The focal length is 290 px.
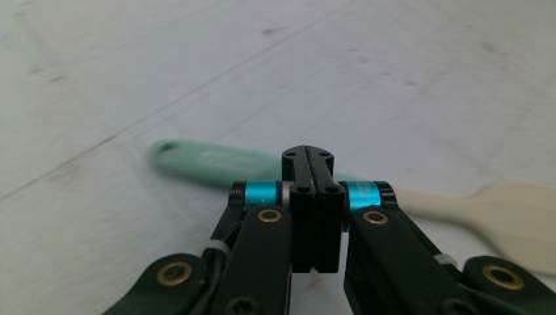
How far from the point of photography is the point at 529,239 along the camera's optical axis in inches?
4.92

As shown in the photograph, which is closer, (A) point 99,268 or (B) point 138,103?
(A) point 99,268

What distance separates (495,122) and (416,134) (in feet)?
0.166

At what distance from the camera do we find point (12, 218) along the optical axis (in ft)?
0.349

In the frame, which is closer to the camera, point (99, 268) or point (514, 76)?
point (99, 268)

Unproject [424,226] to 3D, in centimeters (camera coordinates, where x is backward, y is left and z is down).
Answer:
(-12.3, -6.3, 3.0)

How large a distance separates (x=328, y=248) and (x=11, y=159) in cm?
13.3

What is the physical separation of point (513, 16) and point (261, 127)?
0.213 metres

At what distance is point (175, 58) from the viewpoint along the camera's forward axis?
0.153 m

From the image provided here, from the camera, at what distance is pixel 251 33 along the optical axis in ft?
0.554

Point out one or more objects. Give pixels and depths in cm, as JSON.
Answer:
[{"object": "spatula", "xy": [425, 205], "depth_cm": 12.8}]

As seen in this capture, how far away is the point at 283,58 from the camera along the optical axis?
162mm

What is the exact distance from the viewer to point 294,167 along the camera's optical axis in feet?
0.283

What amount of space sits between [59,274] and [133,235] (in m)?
0.026

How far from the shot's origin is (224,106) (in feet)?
0.464

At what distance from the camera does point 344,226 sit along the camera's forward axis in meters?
0.077

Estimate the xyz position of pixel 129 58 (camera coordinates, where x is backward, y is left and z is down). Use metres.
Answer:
(-0.150, 0.079, -0.053)

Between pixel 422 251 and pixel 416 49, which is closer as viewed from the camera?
pixel 422 251
